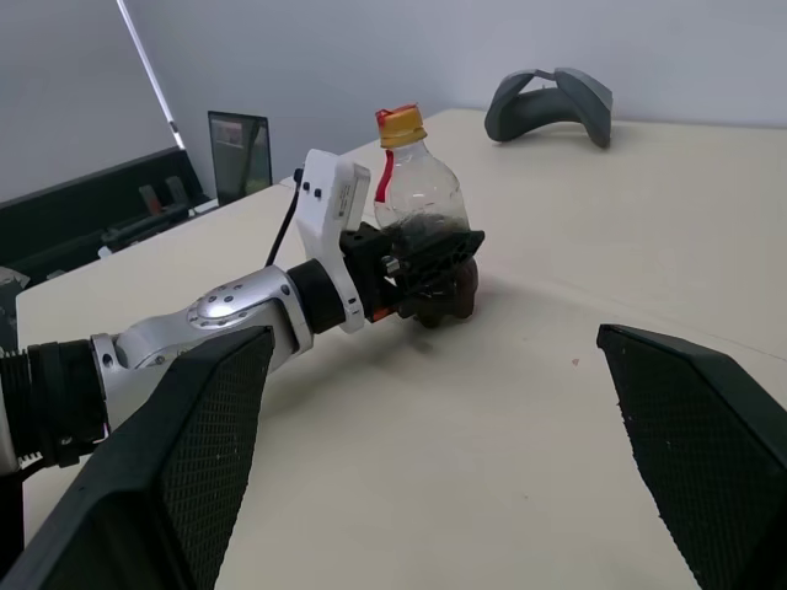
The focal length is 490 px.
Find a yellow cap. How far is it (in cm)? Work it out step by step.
Position in the image: (400, 125)
Edges: (379, 130), (422, 122)
Apparent span = √((422 − 379)² + (130 − 122)²) = 44 px
Physical span ≈ 2.7 cm
Distance from the camera = focal length × physical span / apparent span = 490 × 2.7 / 44 = 30.1 cm
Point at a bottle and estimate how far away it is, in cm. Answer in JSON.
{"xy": [419, 203], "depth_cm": 31.6}
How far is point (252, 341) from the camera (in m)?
0.09
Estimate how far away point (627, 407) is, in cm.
9.3
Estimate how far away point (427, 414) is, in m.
0.30
